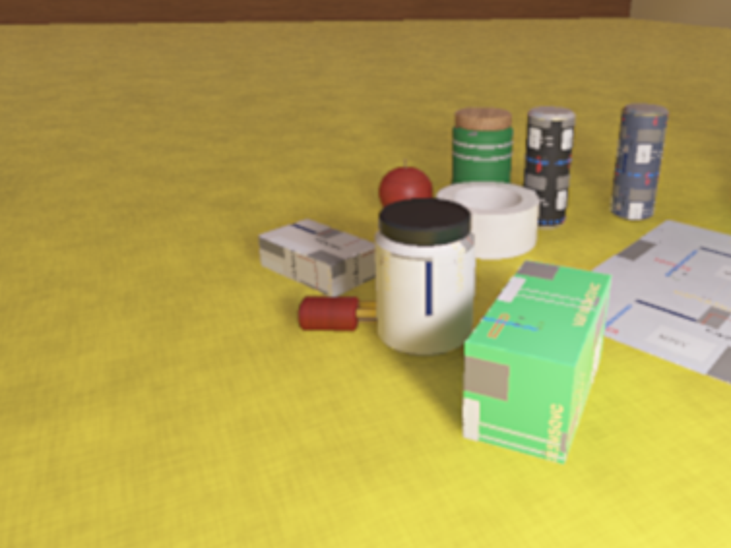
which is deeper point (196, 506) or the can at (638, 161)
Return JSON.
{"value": "can at (638, 161)"}
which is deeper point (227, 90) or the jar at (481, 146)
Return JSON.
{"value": "point (227, 90)"}
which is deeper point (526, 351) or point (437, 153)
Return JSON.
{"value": "point (437, 153)"}
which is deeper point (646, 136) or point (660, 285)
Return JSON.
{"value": "point (646, 136)"}
